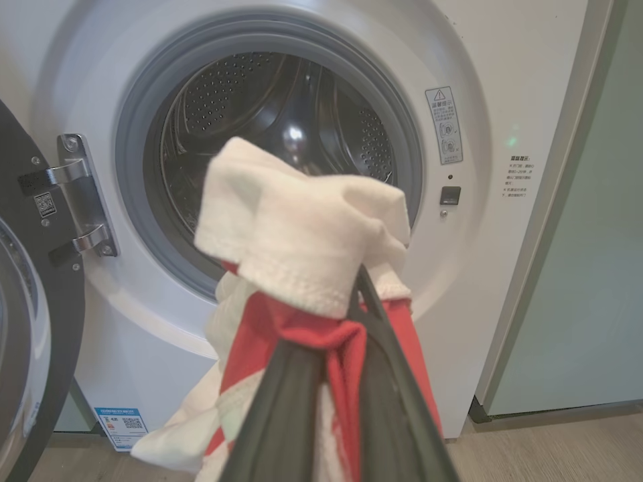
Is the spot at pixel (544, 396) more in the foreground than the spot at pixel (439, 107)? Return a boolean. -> false
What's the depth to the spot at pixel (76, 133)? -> 13.4 in
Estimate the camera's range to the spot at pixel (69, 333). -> 14.1 in
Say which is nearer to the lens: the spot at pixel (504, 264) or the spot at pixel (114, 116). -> the spot at pixel (114, 116)
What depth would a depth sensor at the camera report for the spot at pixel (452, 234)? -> 15.5 in
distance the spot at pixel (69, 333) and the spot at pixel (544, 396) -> 27.0 in
